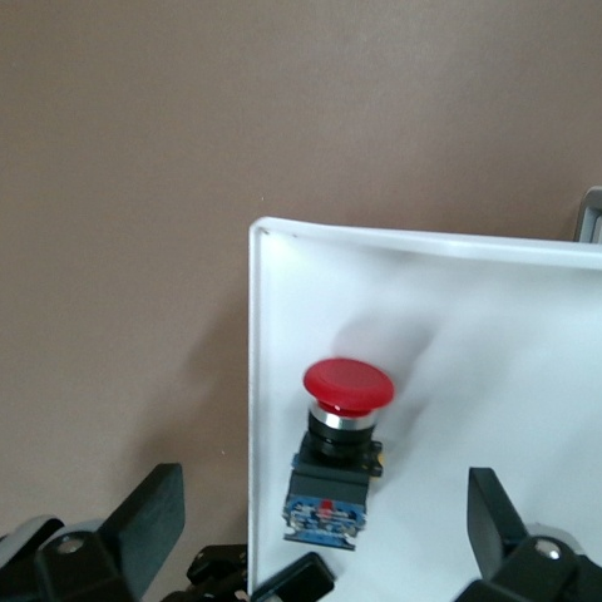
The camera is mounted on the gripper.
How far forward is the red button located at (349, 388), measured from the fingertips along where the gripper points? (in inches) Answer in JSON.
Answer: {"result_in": 1.9}
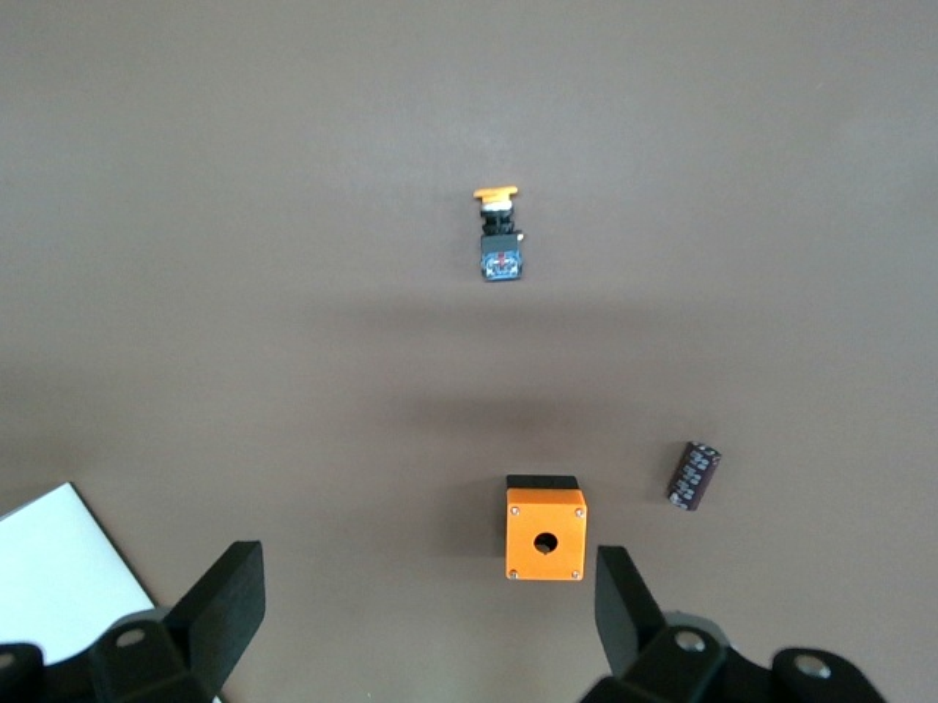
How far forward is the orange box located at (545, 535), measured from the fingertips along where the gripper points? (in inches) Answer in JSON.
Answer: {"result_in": 14.1}
